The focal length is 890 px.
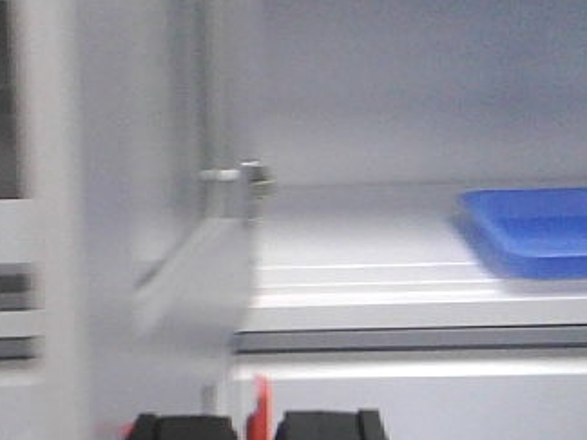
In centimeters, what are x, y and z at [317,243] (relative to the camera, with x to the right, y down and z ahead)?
(2.8, 2.7, 103.0)

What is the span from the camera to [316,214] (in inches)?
44.82

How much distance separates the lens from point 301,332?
876 millimetres

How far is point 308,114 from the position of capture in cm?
124.3

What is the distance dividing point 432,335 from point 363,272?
122 millimetres

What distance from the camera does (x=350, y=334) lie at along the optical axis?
874 mm

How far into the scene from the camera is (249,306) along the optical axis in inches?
32.23

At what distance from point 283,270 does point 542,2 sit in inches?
21.38

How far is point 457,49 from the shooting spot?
122.1 cm

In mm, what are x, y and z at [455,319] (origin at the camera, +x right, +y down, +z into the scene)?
(158, 97, 878)

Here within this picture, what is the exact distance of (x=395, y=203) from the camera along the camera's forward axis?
1200 mm

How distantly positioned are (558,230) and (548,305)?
9.96 inches

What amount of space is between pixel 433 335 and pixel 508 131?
47.0 centimetres

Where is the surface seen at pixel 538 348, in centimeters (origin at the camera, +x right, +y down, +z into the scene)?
(23.9, 12.6, 88.2)

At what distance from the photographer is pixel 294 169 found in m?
1.265

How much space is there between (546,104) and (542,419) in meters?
0.513

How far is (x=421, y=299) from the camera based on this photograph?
902mm

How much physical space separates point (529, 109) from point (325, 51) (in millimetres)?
289
